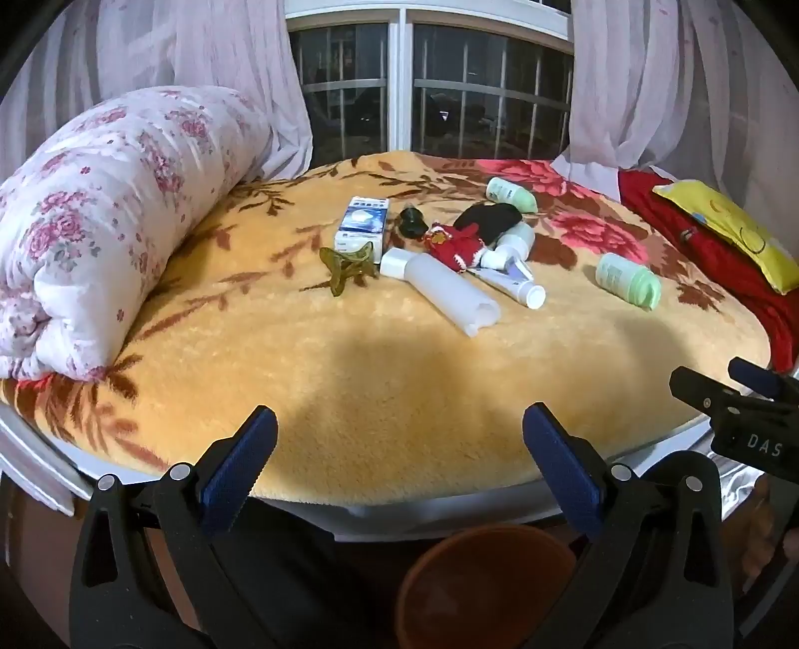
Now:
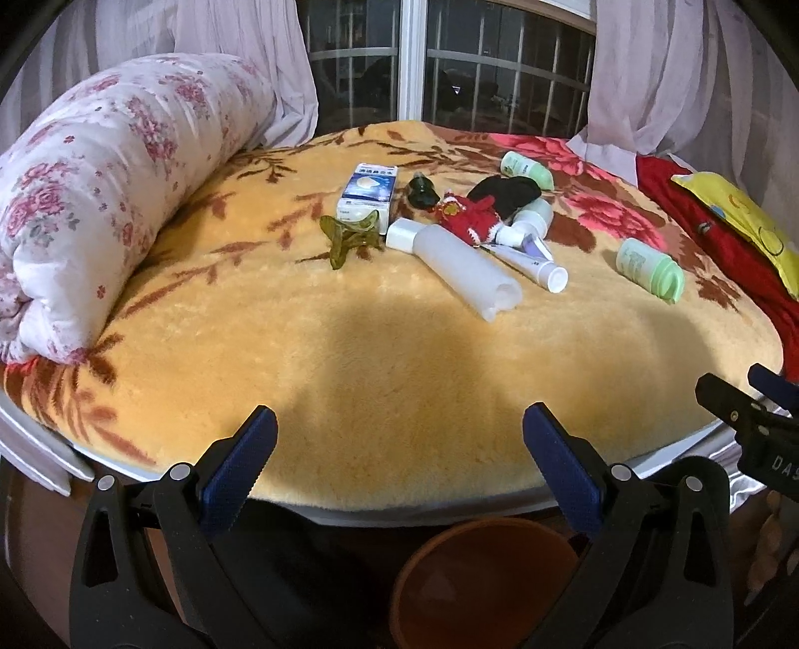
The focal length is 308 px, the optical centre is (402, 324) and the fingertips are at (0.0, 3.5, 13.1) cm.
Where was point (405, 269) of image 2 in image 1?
[398, 294]
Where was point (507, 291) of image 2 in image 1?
[486, 310]
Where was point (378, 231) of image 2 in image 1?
[372, 261]
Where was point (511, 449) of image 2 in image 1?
[496, 447]
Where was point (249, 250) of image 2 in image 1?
[256, 280]
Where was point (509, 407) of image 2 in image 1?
[492, 411]
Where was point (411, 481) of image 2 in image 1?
[408, 476]
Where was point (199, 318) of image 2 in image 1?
[214, 340]
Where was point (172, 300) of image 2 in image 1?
[187, 325]
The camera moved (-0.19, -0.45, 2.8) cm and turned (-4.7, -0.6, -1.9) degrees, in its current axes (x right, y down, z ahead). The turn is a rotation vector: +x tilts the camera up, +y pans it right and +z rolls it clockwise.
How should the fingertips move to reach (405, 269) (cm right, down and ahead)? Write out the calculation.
Match in image 1: (398, 294)
Lens distortion: small
Corrected for the turn = (398, 294) rotated by (4.7, 0.6, 1.9) degrees = (403, 268)
Shift in x = 403 - 405 = -2 px, too small to triangulate
Depth ≈ 24.5 cm
Right of the camera = (x - centre x) · depth / focal length = (405 - 402) · 24.5 / 308 = 0.2 cm
Down from the camera = (y - centre y) · depth / focal length = (269 - 324) · 24.5 / 308 = -4.4 cm
Offset = (right, down, depth) - fingertips = (0.2, -4.4, 24.5) - (0.0, 3.5, 13.1) = (0.2, -7.9, 11.4) cm
Between the fingers? no
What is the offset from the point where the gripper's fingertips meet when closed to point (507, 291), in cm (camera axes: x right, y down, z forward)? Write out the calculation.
Match in image 1: (486, 310)
Lens distortion: too large to triangulate
Depth ≈ 17.9 cm
Right of the camera ≈ 6.4 cm
Down from the camera ≈ -2.0 cm
Offset = (right, down, depth) - fingertips = (6.4, -2.0, 17.9) - (0.0, 3.5, 13.1) = (6.4, -5.5, 4.8) cm
Between the fingers? no
